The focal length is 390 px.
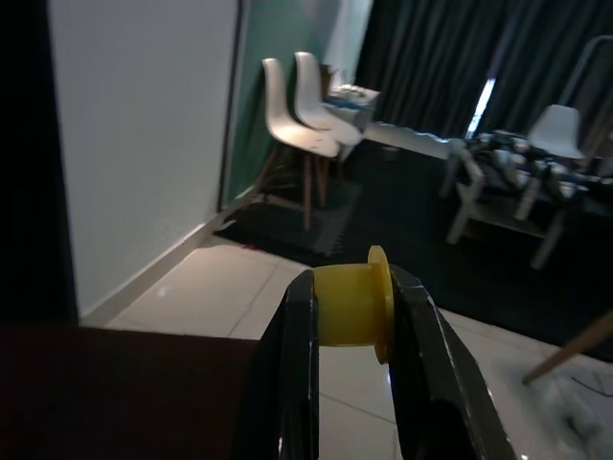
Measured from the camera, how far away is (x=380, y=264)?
9.7 centimetres

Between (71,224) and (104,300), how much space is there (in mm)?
328

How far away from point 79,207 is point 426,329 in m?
1.037

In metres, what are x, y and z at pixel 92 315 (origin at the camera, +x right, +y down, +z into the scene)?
(-0.633, 0.253, 1.133)

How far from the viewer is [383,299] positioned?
88mm

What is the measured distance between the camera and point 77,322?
107.5 cm

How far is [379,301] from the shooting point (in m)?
0.089

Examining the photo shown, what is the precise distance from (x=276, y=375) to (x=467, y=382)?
0.108ft

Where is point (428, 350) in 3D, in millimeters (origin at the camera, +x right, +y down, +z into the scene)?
(22, 23, 73)

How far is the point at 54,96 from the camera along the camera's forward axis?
2.647 ft

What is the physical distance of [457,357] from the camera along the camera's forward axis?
0.071 m

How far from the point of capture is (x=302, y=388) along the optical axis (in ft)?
0.216

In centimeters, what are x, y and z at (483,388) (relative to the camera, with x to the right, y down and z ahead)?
(3.1, 2.8, 6.8)

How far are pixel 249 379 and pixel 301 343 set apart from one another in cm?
1.5

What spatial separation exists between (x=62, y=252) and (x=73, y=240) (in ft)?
0.129

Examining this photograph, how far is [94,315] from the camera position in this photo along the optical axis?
1.144m

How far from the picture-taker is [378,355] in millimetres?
98

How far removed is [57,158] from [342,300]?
970mm
